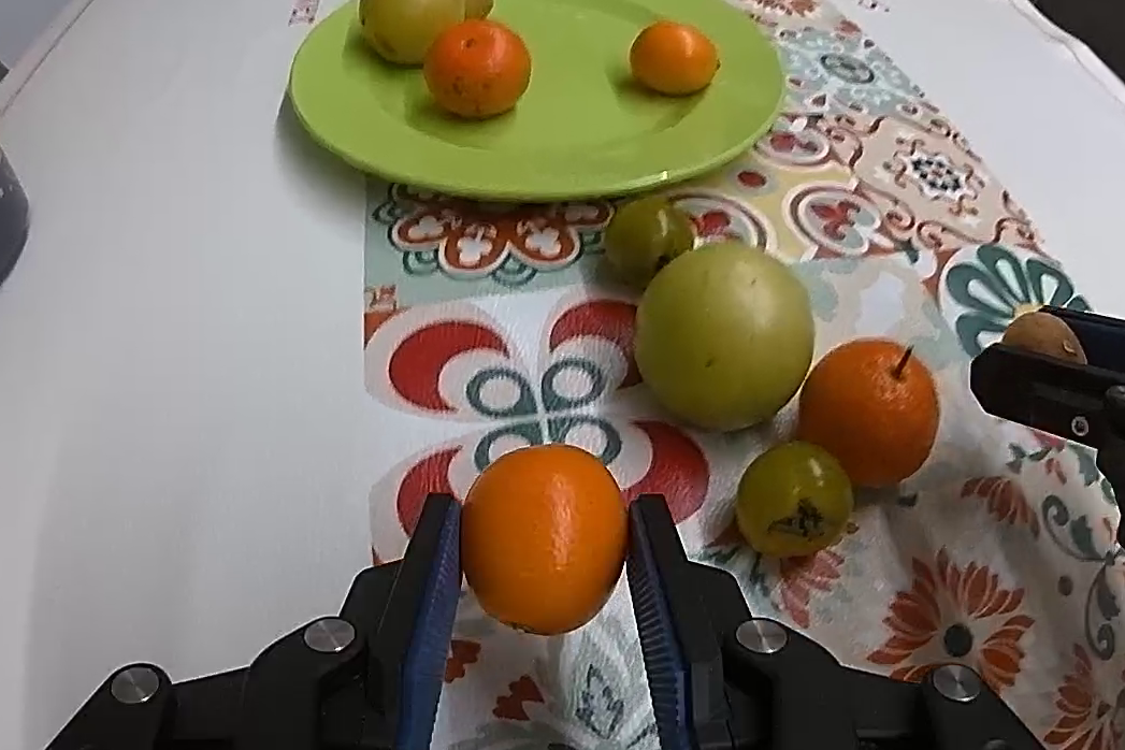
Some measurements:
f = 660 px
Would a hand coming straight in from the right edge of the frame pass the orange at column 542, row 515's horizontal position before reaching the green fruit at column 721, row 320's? No.
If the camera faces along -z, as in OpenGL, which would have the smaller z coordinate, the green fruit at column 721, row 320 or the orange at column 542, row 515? The green fruit.
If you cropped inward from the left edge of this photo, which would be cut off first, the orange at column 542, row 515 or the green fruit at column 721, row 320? The orange.
